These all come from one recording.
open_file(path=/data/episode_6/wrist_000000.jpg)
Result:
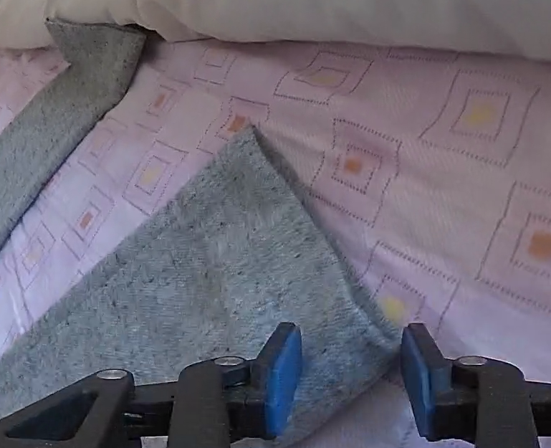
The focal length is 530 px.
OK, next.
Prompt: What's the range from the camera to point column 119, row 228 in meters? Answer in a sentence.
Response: The camera is separated from point column 119, row 228 by 0.268 m.

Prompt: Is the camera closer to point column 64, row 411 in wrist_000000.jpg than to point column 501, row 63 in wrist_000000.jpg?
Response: yep

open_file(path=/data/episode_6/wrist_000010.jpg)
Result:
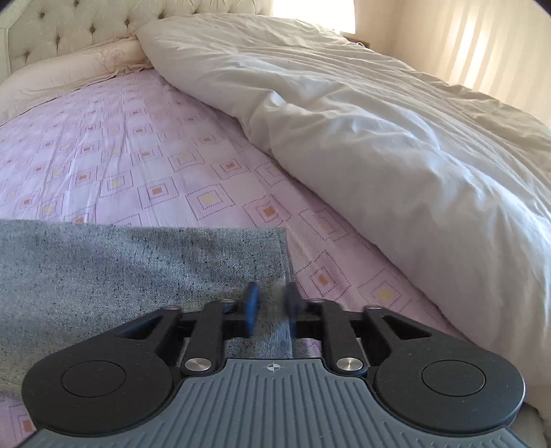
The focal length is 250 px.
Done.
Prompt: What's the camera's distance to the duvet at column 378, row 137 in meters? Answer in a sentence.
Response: The camera sees the duvet at column 378, row 137 at a depth of 0.200 m.

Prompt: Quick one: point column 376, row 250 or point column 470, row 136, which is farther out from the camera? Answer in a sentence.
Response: Of point column 470, row 136 and point column 376, row 250, the one farther from the camera is point column 470, row 136.

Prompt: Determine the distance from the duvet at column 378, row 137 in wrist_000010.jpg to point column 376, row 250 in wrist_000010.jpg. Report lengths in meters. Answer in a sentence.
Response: The actual distance between the duvet at column 378, row 137 in wrist_000010.jpg and point column 376, row 250 in wrist_000010.jpg is close to 0.096 m.

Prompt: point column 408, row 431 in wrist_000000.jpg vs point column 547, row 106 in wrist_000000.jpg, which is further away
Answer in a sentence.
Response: As for point column 408, row 431 in wrist_000000.jpg and point column 547, row 106 in wrist_000000.jpg, the farther away is point column 547, row 106 in wrist_000000.jpg.

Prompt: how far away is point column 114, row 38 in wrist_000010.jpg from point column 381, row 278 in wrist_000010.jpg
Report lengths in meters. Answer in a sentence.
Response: The vector from point column 381, row 278 in wrist_000010.jpg to point column 114, row 38 in wrist_000010.jpg has a length of 1.155 m.

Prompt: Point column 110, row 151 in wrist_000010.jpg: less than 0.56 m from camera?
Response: yep

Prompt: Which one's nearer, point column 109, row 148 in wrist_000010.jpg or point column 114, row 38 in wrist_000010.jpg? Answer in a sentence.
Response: Of point column 109, row 148 in wrist_000010.jpg and point column 114, row 38 in wrist_000010.jpg, the one in front from the camera's view is point column 109, row 148 in wrist_000010.jpg.

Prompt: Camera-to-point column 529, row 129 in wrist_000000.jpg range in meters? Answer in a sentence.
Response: The depth of point column 529, row 129 in wrist_000000.jpg is 0.166 m.

